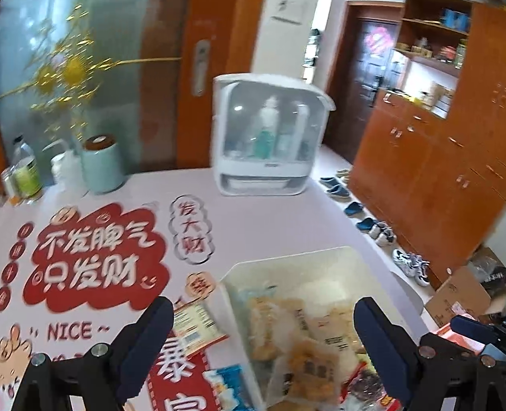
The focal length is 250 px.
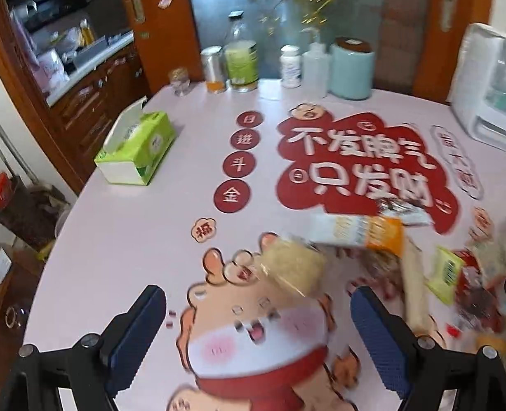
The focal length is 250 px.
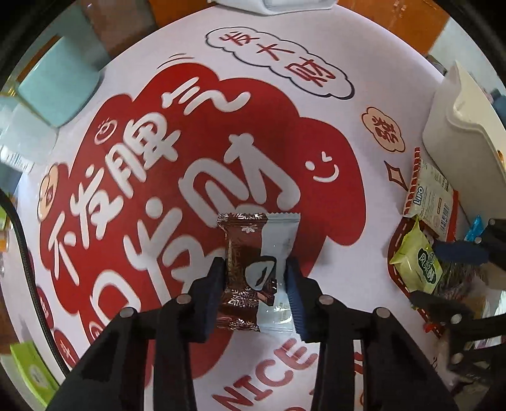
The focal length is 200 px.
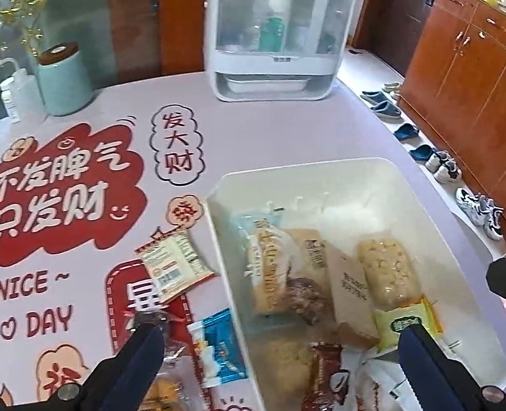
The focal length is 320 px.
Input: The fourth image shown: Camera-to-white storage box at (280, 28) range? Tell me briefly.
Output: Estimated at 505 mm.
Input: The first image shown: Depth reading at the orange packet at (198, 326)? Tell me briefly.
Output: Maybe 316 mm.
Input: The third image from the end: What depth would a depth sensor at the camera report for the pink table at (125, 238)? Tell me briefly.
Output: About 338 mm from the camera.
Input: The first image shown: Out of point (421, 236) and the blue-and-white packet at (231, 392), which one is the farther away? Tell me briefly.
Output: Farther: point (421, 236)
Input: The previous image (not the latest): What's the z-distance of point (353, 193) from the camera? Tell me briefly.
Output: About 134 mm from the camera.
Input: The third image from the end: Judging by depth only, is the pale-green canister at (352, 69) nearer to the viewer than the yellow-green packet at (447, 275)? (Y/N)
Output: N
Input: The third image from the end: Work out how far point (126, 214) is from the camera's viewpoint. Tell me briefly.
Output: Around 365 mm.
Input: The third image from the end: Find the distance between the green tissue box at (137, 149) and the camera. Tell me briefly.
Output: The depth is 362 mm.
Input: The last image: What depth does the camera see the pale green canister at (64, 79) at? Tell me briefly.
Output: Its depth is about 497 mm.
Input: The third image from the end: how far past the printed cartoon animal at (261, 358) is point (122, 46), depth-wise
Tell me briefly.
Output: 1038 mm.
